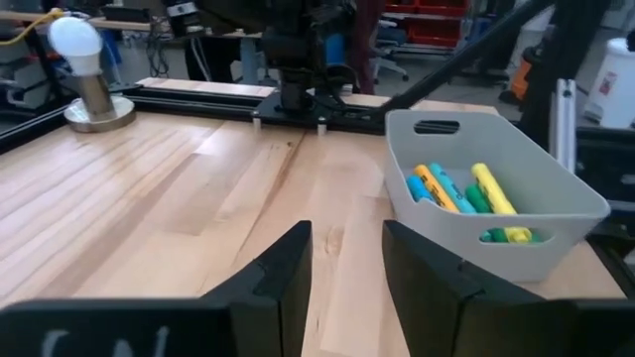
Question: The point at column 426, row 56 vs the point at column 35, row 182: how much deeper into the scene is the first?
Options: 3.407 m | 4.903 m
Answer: 3.407 m

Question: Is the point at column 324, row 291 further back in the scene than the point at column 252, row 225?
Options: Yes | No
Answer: No

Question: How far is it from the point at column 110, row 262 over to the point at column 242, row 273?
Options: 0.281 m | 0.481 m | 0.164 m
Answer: 0.281 m

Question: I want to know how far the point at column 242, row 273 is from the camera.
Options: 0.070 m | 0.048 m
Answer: 0.070 m

